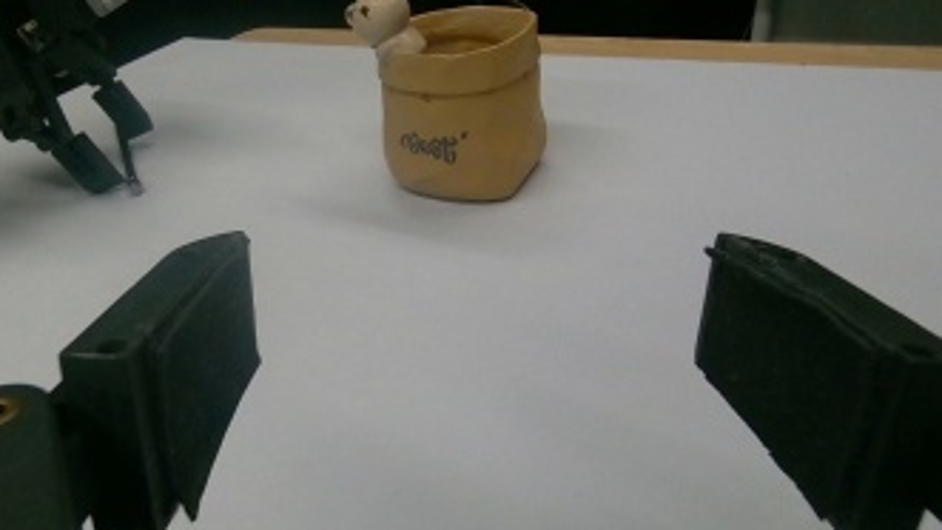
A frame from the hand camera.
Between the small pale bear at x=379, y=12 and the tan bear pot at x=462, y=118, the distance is 2 inches.
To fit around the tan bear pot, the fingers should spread 3 inches.
